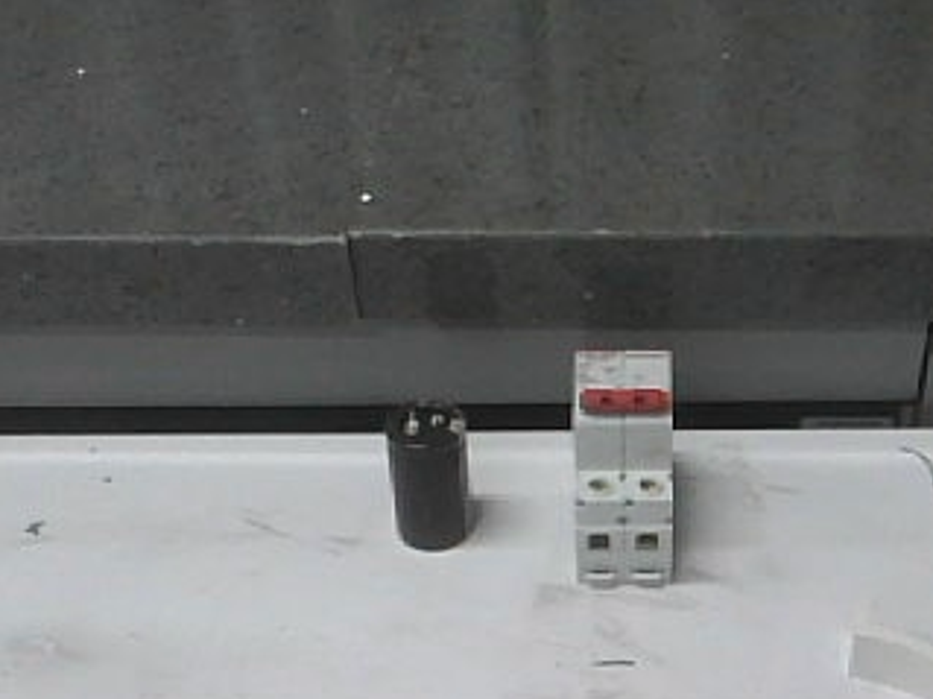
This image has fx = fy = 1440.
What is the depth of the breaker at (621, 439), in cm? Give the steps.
Real size ≈ 8.3 cm
Opposite edges: (620, 351), (625, 579)
Size in the image = sqrt((625 - 620)^2 + (579 - 351)^2) = 228 px
Depth = focal length * real size / size in the image = 1440 * 8.3 / 228 = 52.4 cm
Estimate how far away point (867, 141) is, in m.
0.593
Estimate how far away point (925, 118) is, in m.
0.608
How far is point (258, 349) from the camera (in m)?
0.592
